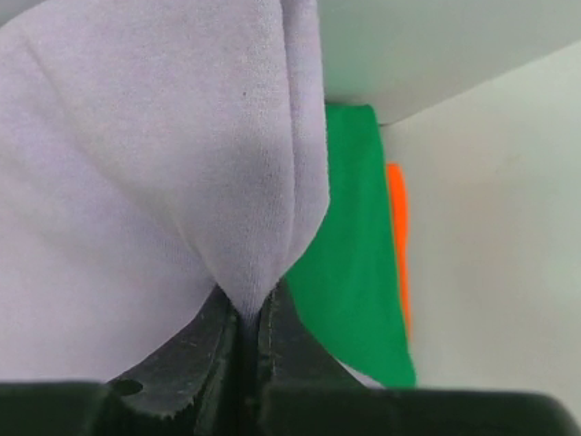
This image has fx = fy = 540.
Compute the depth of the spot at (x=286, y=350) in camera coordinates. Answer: 0.091m
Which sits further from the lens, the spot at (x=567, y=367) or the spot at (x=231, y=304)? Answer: The spot at (x=567, y=367)
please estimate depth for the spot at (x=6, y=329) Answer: 0.186m
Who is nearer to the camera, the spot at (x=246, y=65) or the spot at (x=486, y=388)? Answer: The spot at (x=246, y=65)
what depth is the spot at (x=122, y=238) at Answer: 0.158m
